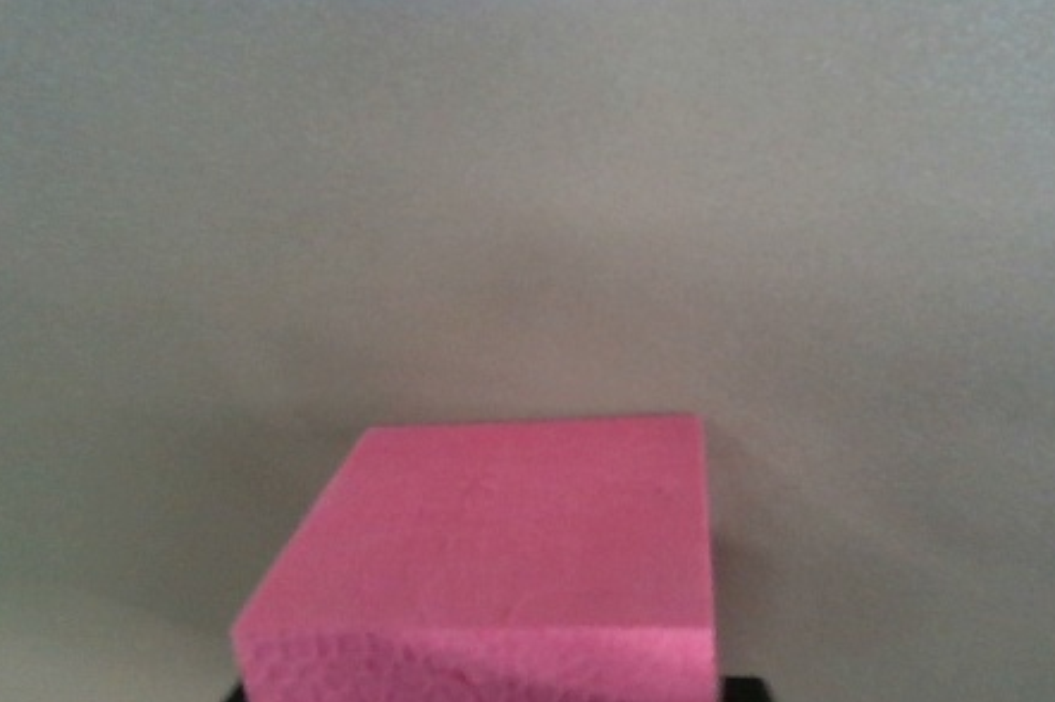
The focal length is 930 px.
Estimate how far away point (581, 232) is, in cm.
14.7
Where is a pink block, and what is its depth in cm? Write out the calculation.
Position in the image: (473, 641)
Edge pixels: (249, 701), (714, 681)
Apparent span = sqrt((714 - 249)^2 + (701 - 681)^2) = 465 px
Actual span ≈ 5.6 cm
Distance from the camera = focal length * actual span / apparent span = 930 * 5.6 / 465 = 11.2 cm
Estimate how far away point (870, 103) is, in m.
0.134
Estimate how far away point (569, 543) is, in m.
0.120
